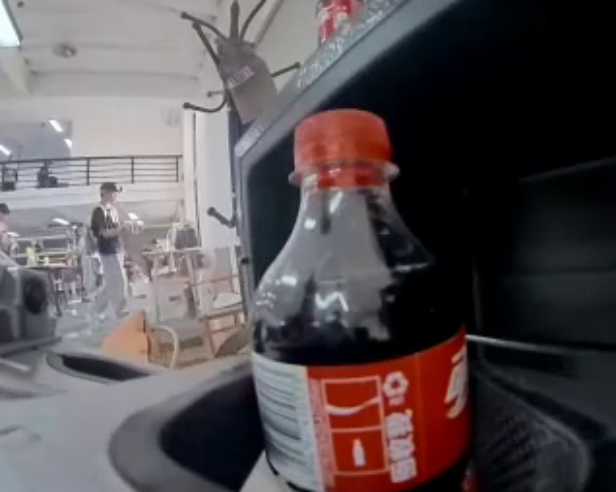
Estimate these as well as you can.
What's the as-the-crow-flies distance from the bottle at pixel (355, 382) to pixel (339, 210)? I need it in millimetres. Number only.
33
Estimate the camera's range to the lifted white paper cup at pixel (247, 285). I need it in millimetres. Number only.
lifted white paper cup not visible
